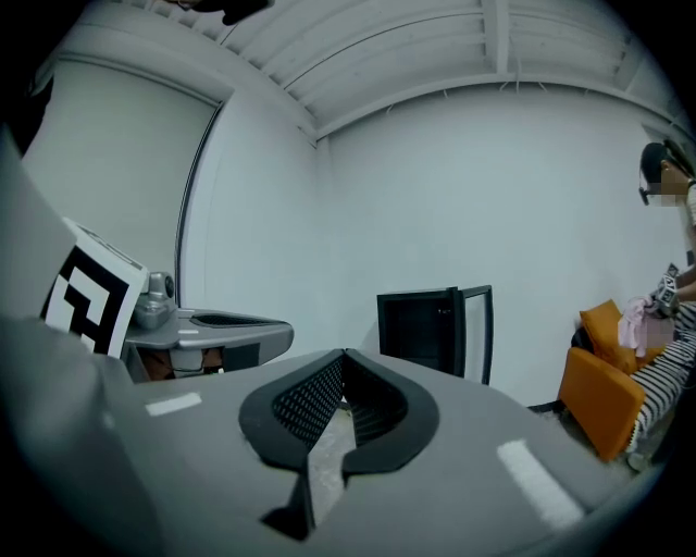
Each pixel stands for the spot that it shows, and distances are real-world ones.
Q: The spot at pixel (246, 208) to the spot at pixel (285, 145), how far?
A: 80.3 cm
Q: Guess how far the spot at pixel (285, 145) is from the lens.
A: 120.3 cm
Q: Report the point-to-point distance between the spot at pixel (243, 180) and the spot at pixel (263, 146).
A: 41.3 cm
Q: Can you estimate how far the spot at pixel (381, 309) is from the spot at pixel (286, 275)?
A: 68.7 cm
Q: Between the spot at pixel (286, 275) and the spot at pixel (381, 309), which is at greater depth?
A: the spot at pixel (286, 275)
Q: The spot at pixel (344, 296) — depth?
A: 136.5 cm
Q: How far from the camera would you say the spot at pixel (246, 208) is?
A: 90.2 cm
